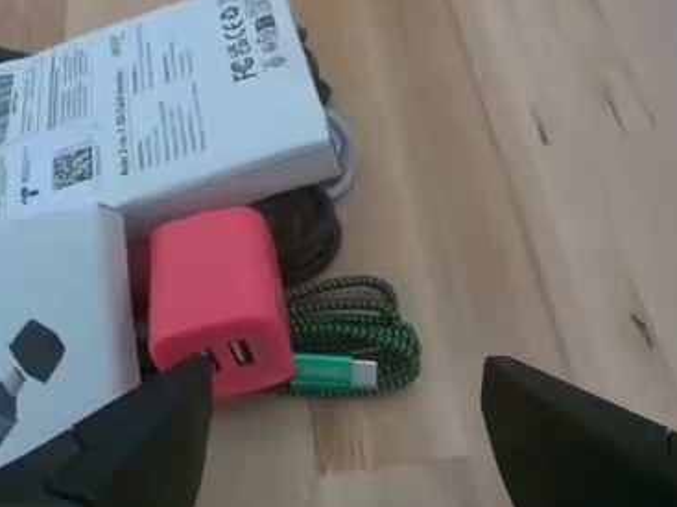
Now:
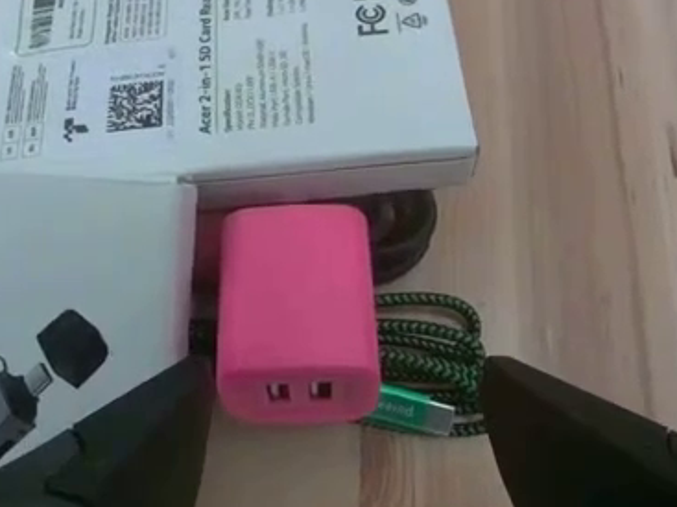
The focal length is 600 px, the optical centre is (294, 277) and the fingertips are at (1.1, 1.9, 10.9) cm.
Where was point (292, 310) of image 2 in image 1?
[203, 287]
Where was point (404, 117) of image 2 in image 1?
[273, 130]
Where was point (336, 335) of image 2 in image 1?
[240, 297]
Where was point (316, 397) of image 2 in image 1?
[242, 361]
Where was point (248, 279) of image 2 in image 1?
[169, 273]
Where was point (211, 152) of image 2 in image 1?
[129, 187]
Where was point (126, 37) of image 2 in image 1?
[62, 122]
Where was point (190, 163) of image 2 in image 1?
[115, 198]
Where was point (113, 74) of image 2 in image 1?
[54, 150]
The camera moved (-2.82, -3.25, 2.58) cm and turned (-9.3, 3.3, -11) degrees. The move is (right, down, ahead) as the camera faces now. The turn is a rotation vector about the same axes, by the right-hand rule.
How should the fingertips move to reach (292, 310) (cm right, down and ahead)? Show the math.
Match in image 1: (203, 287)
Lens distortion: small
With the camera's turn undone = (203, 287) rotated by (9.3, -3.3, 11) degrees = (175, 168)
Disparity in y = 168 − 310 = -142 px
Pixels from centre = 168 − 277 = -109 px
Depth = (focal length × move down − pixels from centre × move ahead) / disparity = (600 × (-3.25) − (-109) × 2.58) / (-142) = (-1950 − (-281.22)) / (-142) = -1668.78 / (-142) = 11.8 cm
Right of the camera = (x − centre x) × depth / focal length = (292 − 294) × 11.8 / 600 = 0.0 cm
Down from the camera = (y − centre y) × depth / focal length = (310 − 277) × 11.8 / 600 = 0.6 cm
From the fingertips = (right, down, depth) − fingertips = (0.0, 0.6, 11.8) − (1.1, 1.9, 10.9) = (-1.1, -1.3, 0.9) cm
Between the fingers? maybe
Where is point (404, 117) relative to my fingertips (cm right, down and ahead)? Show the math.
Match in image 1: (273, 130)
Lens distortion: small
With the camera's turn undone = (273, 130) rotated by (9.3, -3.3, 11) degrees = (276, 17)
Disparity in x = 276 − 404 = -128 px
Pixels from centre = 276 − 294 = -18 px
Depth = (focal length × move right − pixels from centre × move ahead) / disparity = (600 × (-2.82) − (-18) × 2.58) / (-128) = (-1692 − (-46.44)) / (-128) = -1645.56 / (-128) = 12.9 cm
Right of the camera = (x − centre x) × depth / focal length = (404 − 294) × 12.9 / 600 = 2.4 cm
Down from the camera = (y − centre y) × depth / focal length = (117 − 277) × 12.9 / 600 = -3.4 cm
From the fingertips = (right, down, depth) − fingertips = (2.4, -3.4, 12.9) − (1.1, 1.9, 10.9) = (1.3, -5.3, 2.0) cm
Between the fingers? no
